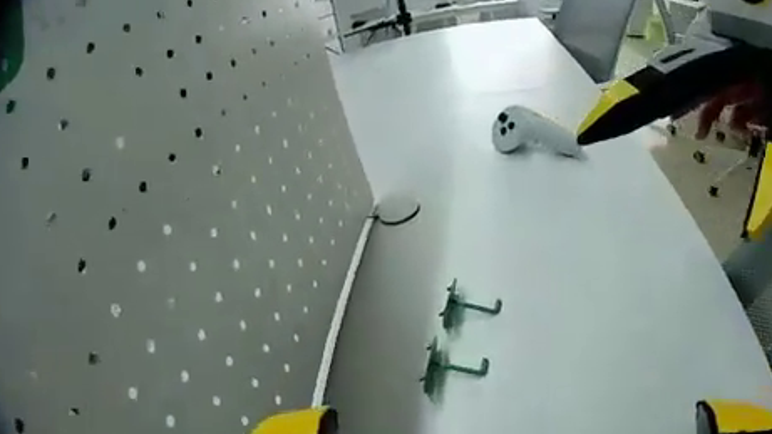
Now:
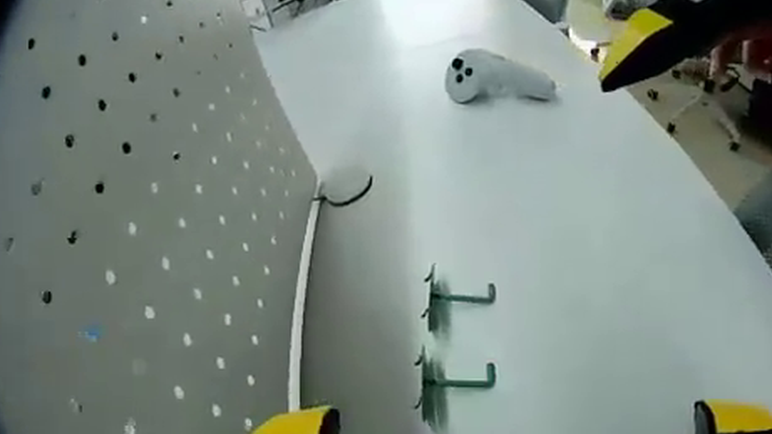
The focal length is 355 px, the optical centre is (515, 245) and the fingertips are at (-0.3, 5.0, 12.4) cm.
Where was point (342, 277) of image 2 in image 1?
[381, 283]
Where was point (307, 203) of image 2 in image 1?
[359, 219]
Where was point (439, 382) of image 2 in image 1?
[443, 365]
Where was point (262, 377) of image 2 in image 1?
[296, 367]
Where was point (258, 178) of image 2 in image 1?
[309, 186]
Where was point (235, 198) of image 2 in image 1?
[287, 202]
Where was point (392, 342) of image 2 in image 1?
[412, 348]
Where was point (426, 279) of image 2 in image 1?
[448, 288]
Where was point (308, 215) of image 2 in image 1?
[361, 230]
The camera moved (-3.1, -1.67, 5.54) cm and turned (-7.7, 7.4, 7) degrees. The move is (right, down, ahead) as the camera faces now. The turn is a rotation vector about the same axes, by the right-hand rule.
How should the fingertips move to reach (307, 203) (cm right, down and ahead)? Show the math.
Match in image 1: (359, 219)
Lens distortion: too large to triangulate
Estimated depth ≈ 27.9 cm
Right of the camera ≈ -18.8 cm
Down from the camera ≈ -3.8 cm
From the fingertips = (right, down, depth) − fingertips = (-18.8, -3.8, 27.9) − (-0.3, 5.0, 12.4) = (-18.5, -8.8, 15.5) cm
Between the fingers? no
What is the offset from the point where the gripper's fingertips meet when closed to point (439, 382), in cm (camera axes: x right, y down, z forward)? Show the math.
Match in image 1: (443, 365)
Lens distortion: small
Without the rotation = (443, 365) rotated by (7.7, -7.4, -7) degrees = (410, 327)
Parallax in y = 327 − 382 = -55 px
Pixels from centre = 327 − 245 = 82 px
Depth = (focal length × move down − pixels from centre × move ahead) ÷ parallax = (355 × (-1.67) − 82 × 5.54) ÷ (-55) = (-592.85 − 454.28) ÷ (-55) = -1047.13 ÷ (-55) = 19.0 cm
Right of the camera ≈ -4.4 cm
Down from the camera ≈ 7.9 cm
From the fingertips = (right, down, depth) − fingertips = (-4.4, 7.9, 19.0) − (-0.3, 5.0, 12.4) = (-4.1, 2.9, 6.6) cm
Between the fingers? no
